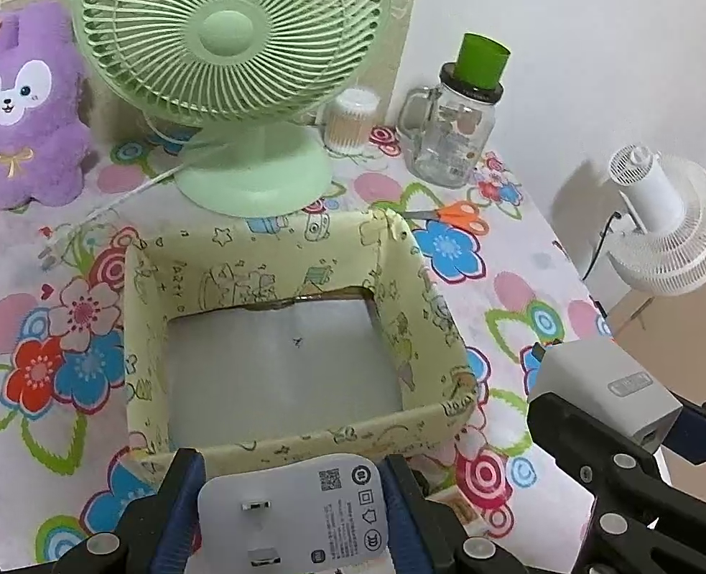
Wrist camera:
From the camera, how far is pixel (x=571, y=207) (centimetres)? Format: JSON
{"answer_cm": 90.3}
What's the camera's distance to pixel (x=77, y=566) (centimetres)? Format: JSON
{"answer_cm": 5.4}
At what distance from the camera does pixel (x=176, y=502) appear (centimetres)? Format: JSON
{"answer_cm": 8.1}
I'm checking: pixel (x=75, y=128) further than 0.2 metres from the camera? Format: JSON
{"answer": true}
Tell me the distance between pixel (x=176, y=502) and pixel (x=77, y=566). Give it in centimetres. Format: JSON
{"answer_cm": 2.9}
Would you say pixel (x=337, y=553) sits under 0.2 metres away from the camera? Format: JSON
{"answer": true}
